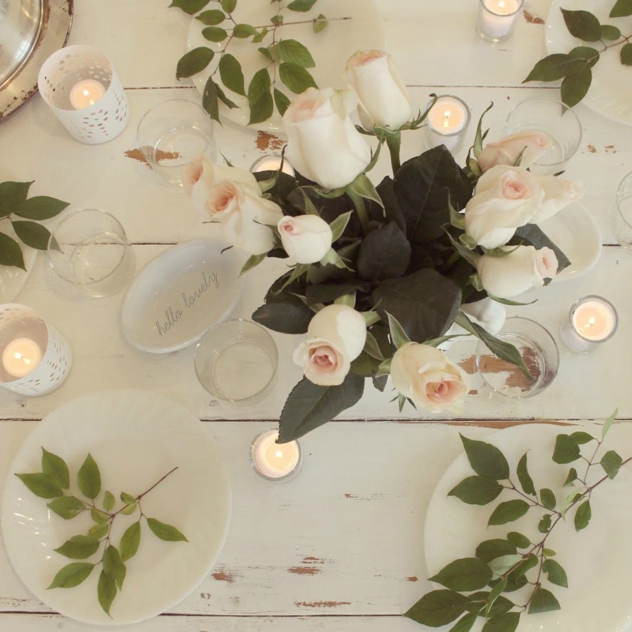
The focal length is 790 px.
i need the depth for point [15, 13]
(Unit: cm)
Approx. 77.2 cm.
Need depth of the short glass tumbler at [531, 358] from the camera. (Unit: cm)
Approx. 73.7 cm.
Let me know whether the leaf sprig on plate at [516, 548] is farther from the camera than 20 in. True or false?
True.
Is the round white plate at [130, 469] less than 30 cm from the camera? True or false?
False.
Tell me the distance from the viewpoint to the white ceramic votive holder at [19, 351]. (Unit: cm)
Approx. 70.7 cm.
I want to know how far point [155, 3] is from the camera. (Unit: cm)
Approx. 83.1 cm.
